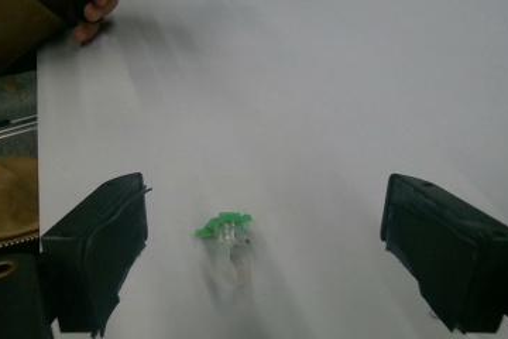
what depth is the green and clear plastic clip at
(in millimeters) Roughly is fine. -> 145
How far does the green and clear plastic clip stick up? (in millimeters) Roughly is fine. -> 19
